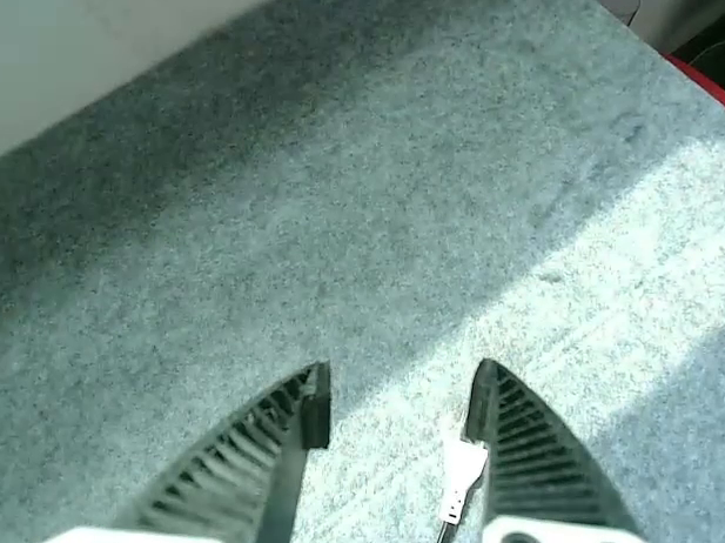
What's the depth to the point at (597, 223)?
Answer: 30.6 centimetres
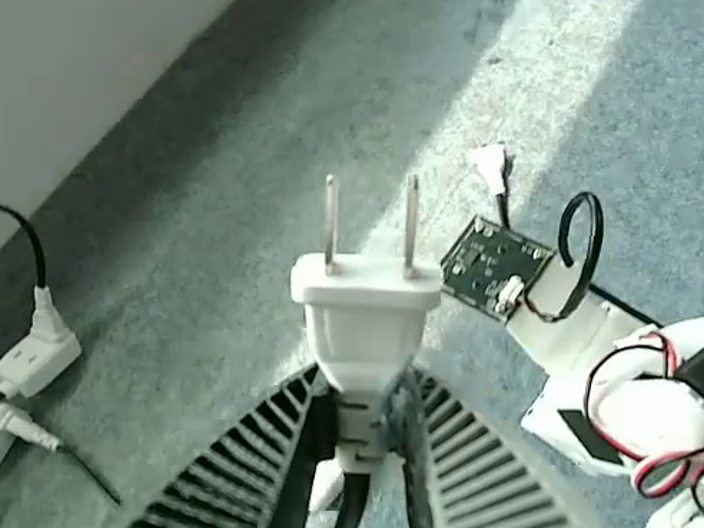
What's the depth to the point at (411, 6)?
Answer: 59.3 centimetres
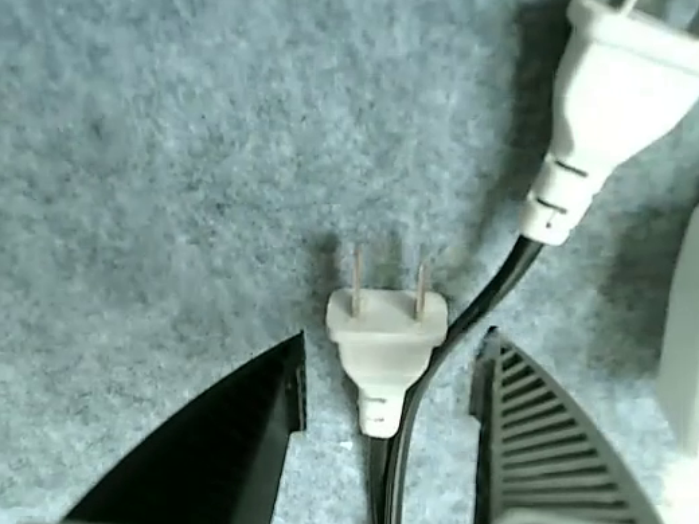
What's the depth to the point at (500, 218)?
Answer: 11.8 centimetres
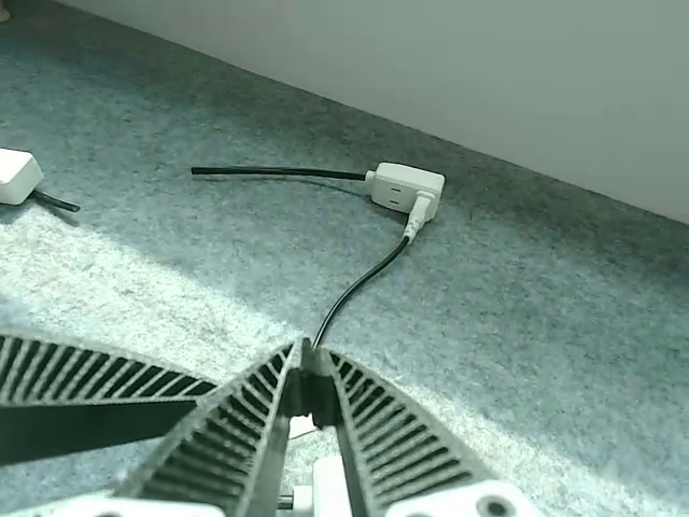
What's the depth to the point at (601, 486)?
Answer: 22.5 centimetres
